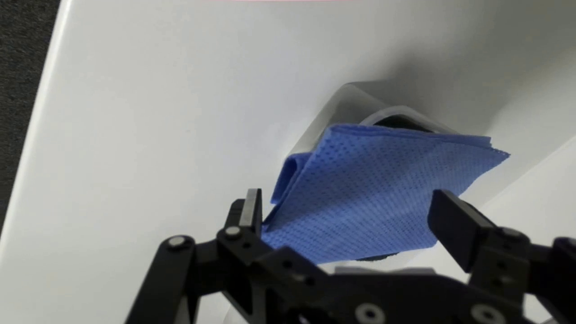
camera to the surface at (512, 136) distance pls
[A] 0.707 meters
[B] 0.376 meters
[B] 0.376 meters
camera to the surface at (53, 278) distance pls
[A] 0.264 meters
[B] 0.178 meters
[A] 0.264 meters
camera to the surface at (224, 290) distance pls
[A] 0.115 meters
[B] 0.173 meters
[A] 0.115 meters
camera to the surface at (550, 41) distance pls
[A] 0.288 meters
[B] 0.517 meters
[A] 0.288 meters
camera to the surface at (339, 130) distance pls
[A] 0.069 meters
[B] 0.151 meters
[B] 0.151 meters
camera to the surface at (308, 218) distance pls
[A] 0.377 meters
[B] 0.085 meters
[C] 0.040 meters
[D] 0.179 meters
[D] 0.179 meters
